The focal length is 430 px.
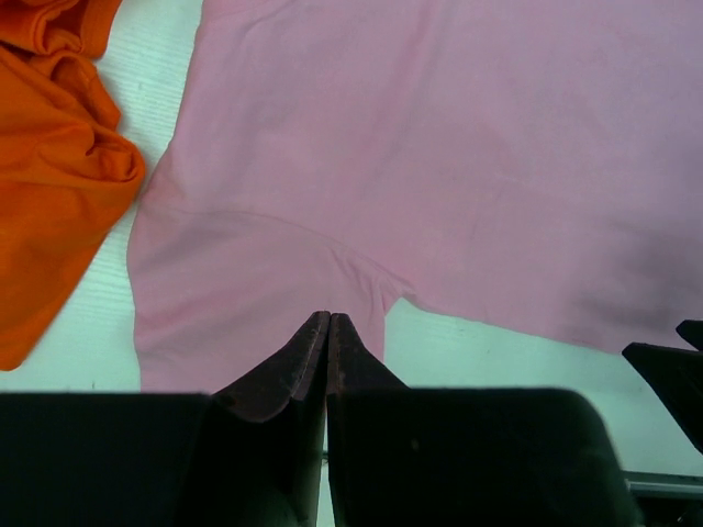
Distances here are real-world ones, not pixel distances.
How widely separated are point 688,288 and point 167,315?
481mm

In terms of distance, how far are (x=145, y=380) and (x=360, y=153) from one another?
225mm

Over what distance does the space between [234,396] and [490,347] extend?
0.338 meters

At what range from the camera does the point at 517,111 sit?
1.106 ft

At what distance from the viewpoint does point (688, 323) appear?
0.354m

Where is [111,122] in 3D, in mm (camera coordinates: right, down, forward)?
(-140, -88, 253)

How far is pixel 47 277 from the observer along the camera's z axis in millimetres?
256

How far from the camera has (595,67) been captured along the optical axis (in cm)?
34.8

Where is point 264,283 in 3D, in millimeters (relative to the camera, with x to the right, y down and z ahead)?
(-60, 10, 313)

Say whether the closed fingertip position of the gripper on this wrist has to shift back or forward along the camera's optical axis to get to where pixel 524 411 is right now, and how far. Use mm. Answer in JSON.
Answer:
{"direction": "back", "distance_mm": 116}

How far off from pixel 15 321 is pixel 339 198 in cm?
22.0

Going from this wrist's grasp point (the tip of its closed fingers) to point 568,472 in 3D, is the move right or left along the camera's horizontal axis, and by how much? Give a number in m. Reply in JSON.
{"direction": "right", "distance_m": 0.021}

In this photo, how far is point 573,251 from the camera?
37.7 centimetres

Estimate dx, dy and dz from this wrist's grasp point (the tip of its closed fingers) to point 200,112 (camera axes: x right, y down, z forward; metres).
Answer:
(-0.082, -0.112, 0.106)

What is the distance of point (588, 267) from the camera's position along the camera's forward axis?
38.5 centimetres

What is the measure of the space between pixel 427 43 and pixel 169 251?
235mm

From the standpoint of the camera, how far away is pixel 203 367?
0.314 m

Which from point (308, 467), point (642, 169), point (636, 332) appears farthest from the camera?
point (636, 332)

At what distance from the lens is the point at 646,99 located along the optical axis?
0.367m

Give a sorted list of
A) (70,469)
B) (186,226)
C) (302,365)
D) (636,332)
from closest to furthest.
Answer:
(70,469) < (302,365) < (186,226) < (636,332)

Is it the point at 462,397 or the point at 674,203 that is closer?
the point at 462,397

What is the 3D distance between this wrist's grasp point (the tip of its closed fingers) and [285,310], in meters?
0.177

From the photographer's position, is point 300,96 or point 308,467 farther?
point 300,96

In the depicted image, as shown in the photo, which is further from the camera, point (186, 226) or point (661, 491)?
point (661, 491)

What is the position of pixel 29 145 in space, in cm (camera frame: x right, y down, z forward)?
(-17.0, -6.7, 22.7)

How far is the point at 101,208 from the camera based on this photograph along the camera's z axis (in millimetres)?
249

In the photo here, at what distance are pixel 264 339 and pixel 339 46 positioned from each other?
8.45 inches
